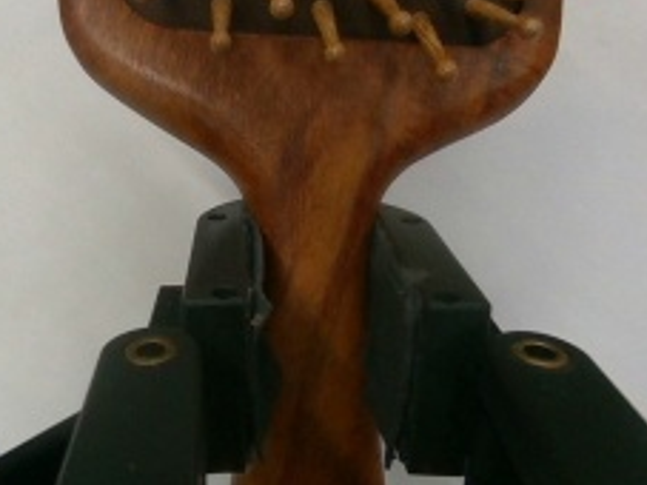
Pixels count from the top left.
How far is pixel (363, 221) to pixel (400, 366), in centimeters? Round it. Don't use digits.
=> two centimetres
Estimate depth: the brush handle at (312, 309). Measure in centimeters. Round it. Don't use digits.
=> eight centimetres
What's the 3D distance the brush handle at (312, 309) to pixel (369, 9), in centimeters? Round it. Don't use digits.
=> four centimetres
Depth estimate for pixel (363, 221), please. Measure in centimeters. Round it. Don't use digits.
=> nine centimetres
Tell me the distance from the camera to pixel (631, 84). Measure in centimeters. Round it. Don't use digits.
=> twenty-six centimetres
What depth would a depth sensor at the camera report for pixel (369, 9), in centimeters? Round it. Don't use digits.
=> eight centimetres
